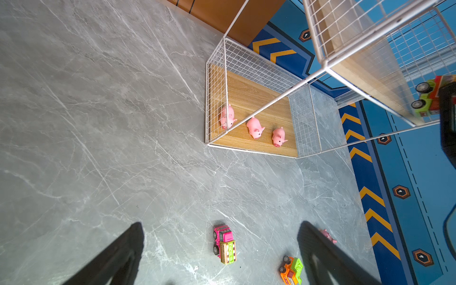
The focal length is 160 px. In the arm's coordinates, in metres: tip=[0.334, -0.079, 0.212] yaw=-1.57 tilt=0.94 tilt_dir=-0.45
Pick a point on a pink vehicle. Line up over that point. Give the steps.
Pink vehicle: pixel (225, 244)
Where the gripper would land: (155, 214)
Gap right in the image ≈ 0.113 m
Gap up in the image ≈ -0.045 m
Image right, in the arm's axes = (cos(yaw), sin(yaw)) = (cos(-1.57), sin(-1.57)) = (0.001, -1.000)
Image up, in the arm's axes = (-sin(yaw), cos(yaw)) = (1.000, 0.001)
Move = gap right * image right + gap up * image up = 0.113 * (0.001, -1.000) + (-0.045) * (1.000, 0.001) = (-0.045, -0.113) m
Goal = tip + move = (0.334, -0.079) + (-0.045, -0.113) = (0.289, -0.192) m
Distance to move = sqrt((-0.045)^2 + (-0.113)^2) = 0.122 m
Lined up before moving (within 0.02 m)? 0.122 >= 0.02, so no
